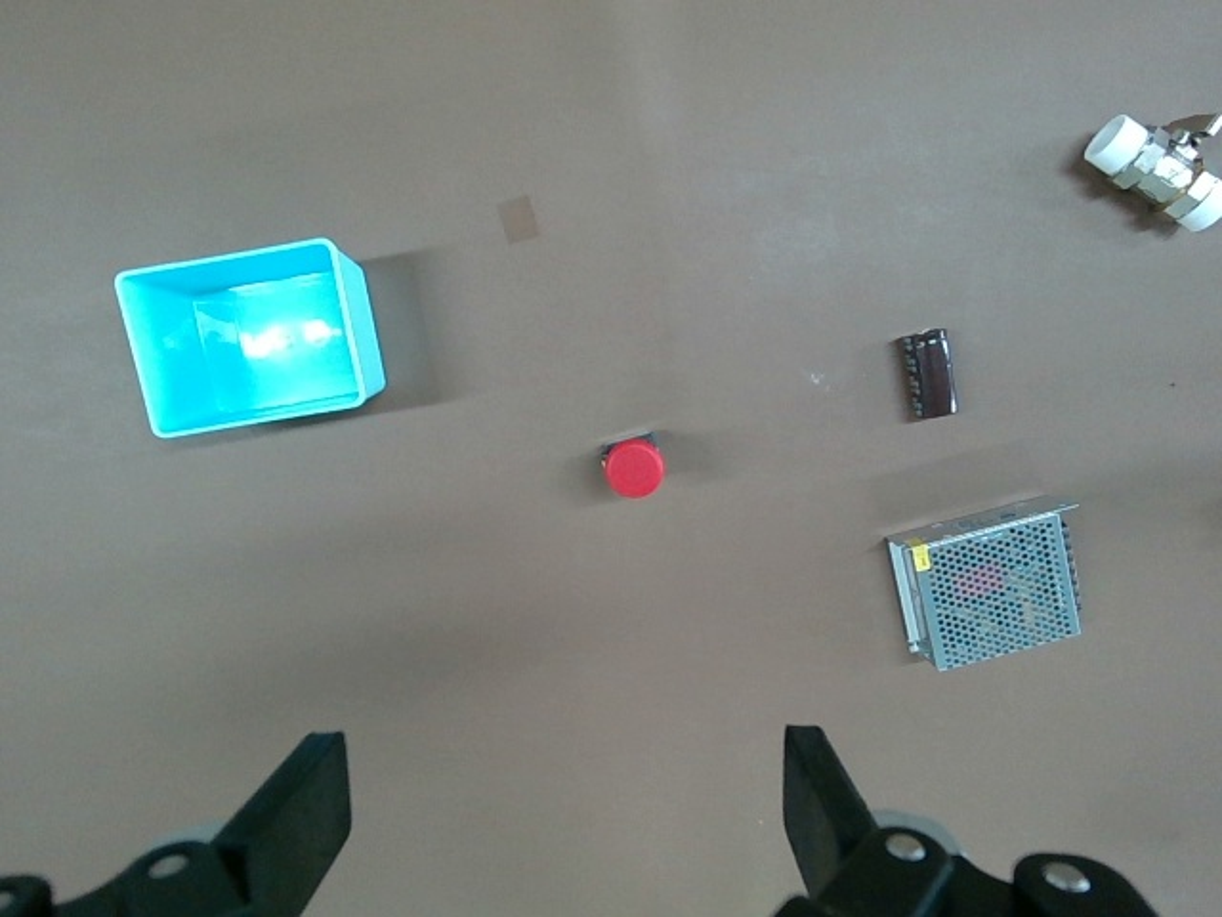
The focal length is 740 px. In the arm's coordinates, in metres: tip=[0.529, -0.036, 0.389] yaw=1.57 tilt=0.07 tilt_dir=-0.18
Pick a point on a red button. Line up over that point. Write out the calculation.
Red button: at (632, 469)
Where the gripper would land: (607, 481)
Offset right in the picture ≈ 0.017 m
Offset up in the picture ≈ 0.007 m
Picture right, in the arm's axes = (cos(yaw), sin(yaw)) = (cos(1.57), sin(1.57)) = (0.001, 1.000)
Picture up, in the arm's axes = (-sin(yaw), cos(yaw)) = (-1.000, 0.001)
Move = offset right × picture right + offset up × picture up = 0.017 × (0.001, 1.000) + 0.007 × (-1.000, 0.001) = (-0.007, 0.017) m
Target = tip + move = (0.529, -0.036) + (-0.007, 0.017) = (0.522, -0.019) m
Length of the move = √((-0.007)² + 0.017²) = 0.018 m
Lined up to begin with (within 0.02 m)? 0.018 < 0.02, so yes
